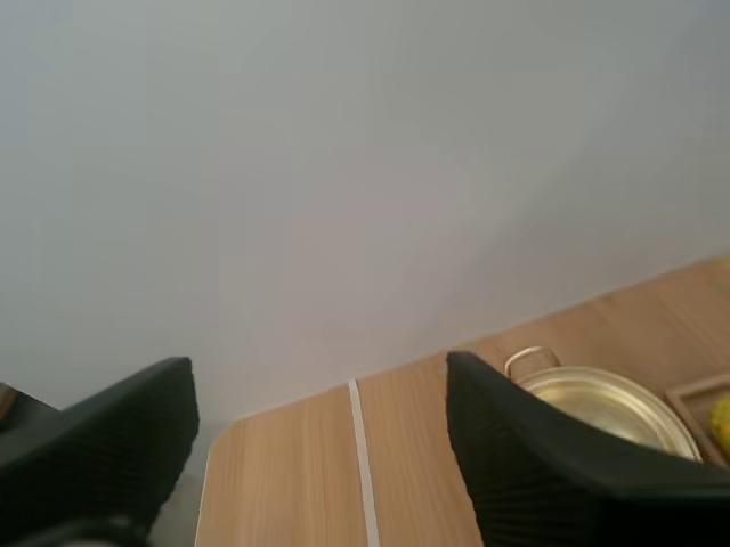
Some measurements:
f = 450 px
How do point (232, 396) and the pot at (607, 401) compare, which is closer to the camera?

The pot at (607, 401) is the nearer one.

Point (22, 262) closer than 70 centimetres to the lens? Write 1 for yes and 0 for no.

1

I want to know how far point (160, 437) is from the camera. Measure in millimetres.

I'd estimate 99 millimetres.

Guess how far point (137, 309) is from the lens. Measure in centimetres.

Its depth is about 45.8 centimetres.

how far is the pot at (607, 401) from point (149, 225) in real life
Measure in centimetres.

approx 43.5 centimetres

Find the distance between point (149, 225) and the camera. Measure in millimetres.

It's about 393 millimetres away.

